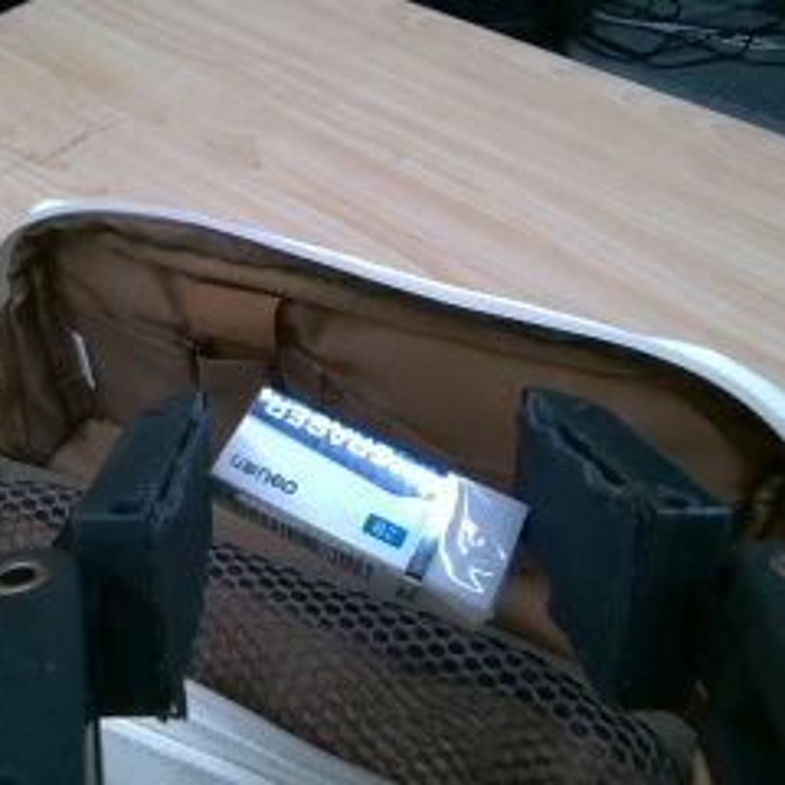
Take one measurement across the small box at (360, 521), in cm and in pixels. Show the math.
Real size ≈ 1.6 cm
Endpoints: (340, 564), (397, 446)
Size in the image = √((397 − 340)² + (564 − 446)²) = 131 px
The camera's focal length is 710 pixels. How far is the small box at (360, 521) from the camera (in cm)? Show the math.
Distance from the camera = focal length × real size / size in the image = 710 × 1.6 / 131 = 8.7 cm
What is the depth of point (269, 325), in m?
0.175
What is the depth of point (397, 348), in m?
0.174
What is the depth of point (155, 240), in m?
0.180
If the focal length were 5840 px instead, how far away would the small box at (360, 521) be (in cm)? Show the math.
Distance from the camera = focal length × real size / size in the image = 5840 × 1.6 / 131 = 71.3 cm
